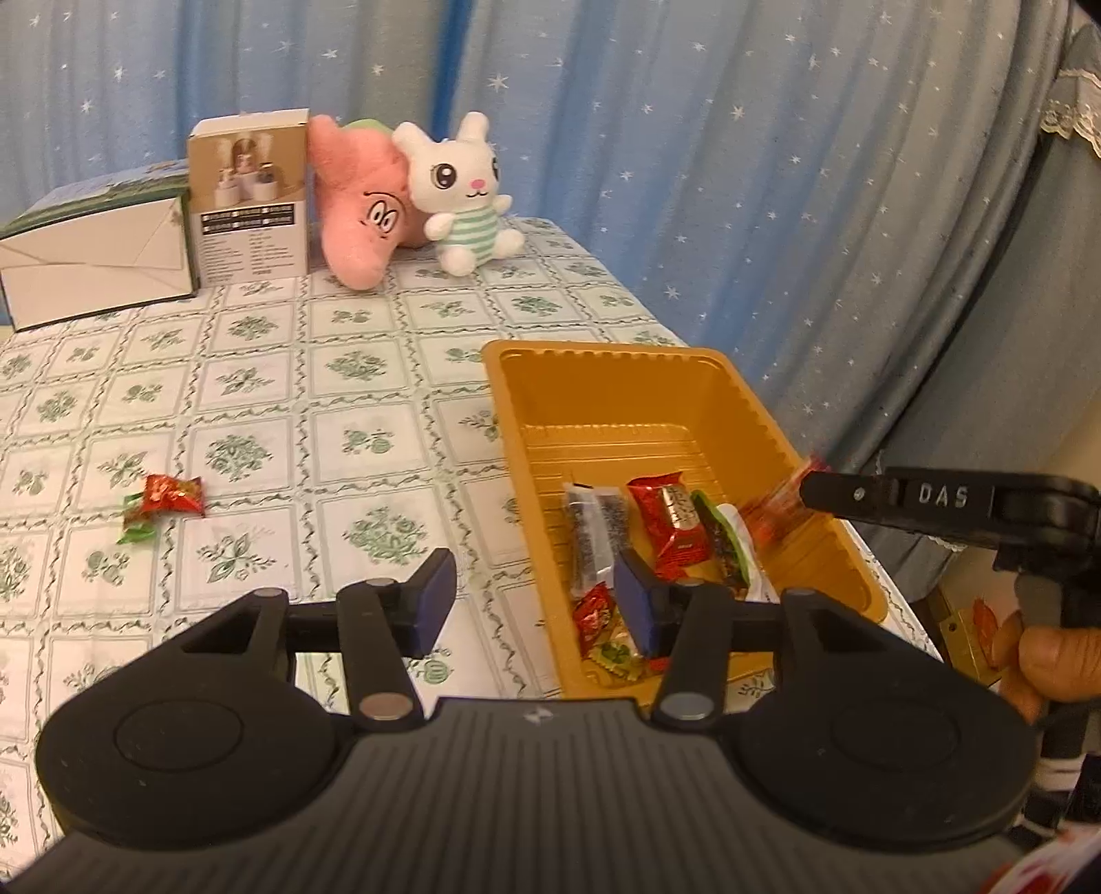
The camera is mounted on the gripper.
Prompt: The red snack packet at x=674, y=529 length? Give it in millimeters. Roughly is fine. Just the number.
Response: 66

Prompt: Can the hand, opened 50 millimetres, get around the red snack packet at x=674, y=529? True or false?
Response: True

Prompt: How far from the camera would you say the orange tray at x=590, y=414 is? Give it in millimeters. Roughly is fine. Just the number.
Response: 425

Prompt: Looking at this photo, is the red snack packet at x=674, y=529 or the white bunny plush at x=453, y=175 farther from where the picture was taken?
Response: white bunny plush

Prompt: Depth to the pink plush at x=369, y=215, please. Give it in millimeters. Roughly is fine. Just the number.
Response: 522

